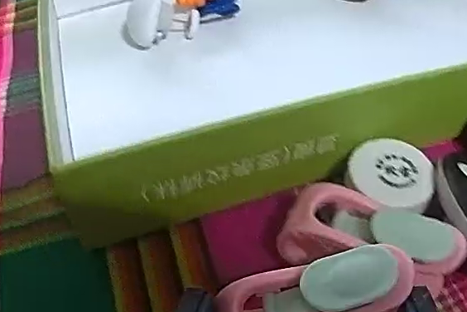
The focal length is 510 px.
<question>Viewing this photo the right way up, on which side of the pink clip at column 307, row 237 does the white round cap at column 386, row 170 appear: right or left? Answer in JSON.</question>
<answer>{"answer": "right"}</answer>
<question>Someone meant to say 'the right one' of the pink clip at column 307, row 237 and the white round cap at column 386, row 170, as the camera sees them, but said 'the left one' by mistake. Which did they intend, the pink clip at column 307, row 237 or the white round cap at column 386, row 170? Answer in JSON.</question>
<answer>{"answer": "the white round cap"}</answer>
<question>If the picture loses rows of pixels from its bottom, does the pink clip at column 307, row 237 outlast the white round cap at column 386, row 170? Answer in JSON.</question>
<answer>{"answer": "no"}</answer>
